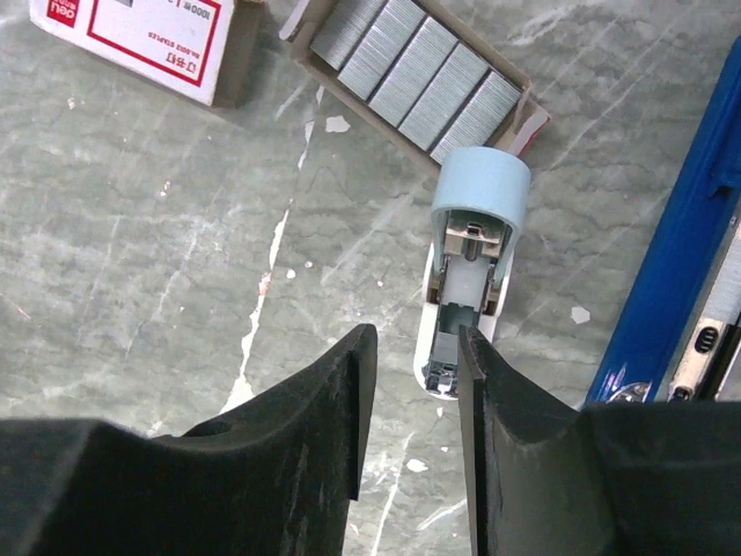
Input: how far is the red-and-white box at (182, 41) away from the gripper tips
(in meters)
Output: 0.123 meters
